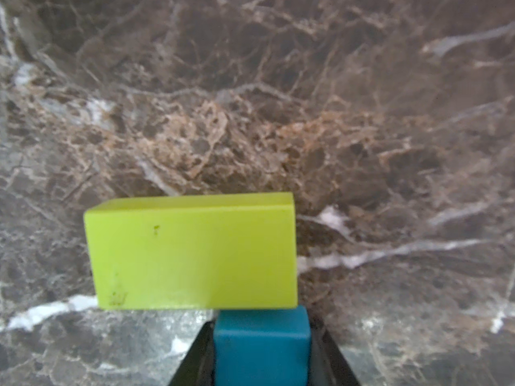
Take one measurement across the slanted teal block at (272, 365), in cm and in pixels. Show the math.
Actual span ≈ 2.7 cm
Edge pixels: (215, 365), (308, 365)
Apparent span = 308 − 215 = 93 px
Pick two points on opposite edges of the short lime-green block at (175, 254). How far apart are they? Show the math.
Actual span ≈ 6.0 cm
Edge pixels: (90, 257), (295, 250)
Apparent span = √((295 − 90)² + (257 − 250)²) = 205 px
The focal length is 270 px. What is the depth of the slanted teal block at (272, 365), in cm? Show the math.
Depth = focal length × actual span ÷ apparent span = 270 × 2.7 ÷ 93 = 7.8 cm
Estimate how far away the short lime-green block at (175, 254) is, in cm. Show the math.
Depth = focal length × actual span ÷ apparent span = 270 × 6.0 ÷ 205 = 7.9 cm
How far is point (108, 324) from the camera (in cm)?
10.3
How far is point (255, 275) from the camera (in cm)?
7.6
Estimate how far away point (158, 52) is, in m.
0.083
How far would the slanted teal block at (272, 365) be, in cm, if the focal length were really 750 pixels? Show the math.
Depth = focal length × actual span ÷ apparent span = 750 × 2.7 ÷ 93 = 21.8 cm
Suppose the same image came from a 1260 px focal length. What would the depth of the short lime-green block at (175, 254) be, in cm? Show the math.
Depth = focal length × actual span ÷ apparent span = 1260 × 6.0 ÷ 205 = 36.9 cm
